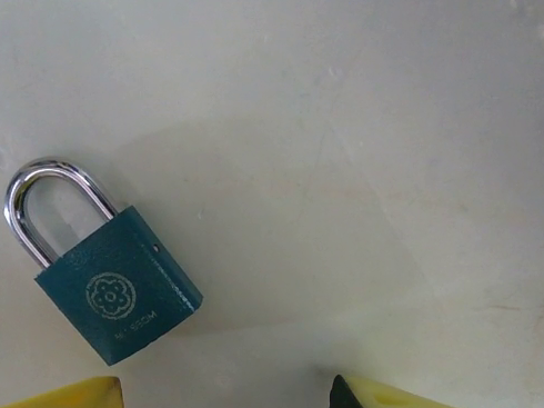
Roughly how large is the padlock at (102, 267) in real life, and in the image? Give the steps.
Actual size ≈ 4.3 cm
Endpoints: (24, 167), (158, 337)
Apparent size = √((158 - 24)² + (337 - 167)²) = 216 px
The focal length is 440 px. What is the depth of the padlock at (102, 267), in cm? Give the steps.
Distance = focal length · actual size / apparent size = 440 · 4.3 / 216 = 8.8 cm
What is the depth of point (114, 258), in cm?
8.2
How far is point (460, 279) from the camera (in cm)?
8.8
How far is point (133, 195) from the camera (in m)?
0.089
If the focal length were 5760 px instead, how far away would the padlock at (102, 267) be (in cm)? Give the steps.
Distance = focal length · actual size / apparent size = 5760 · 4.3 / 216 = 114.7 cm
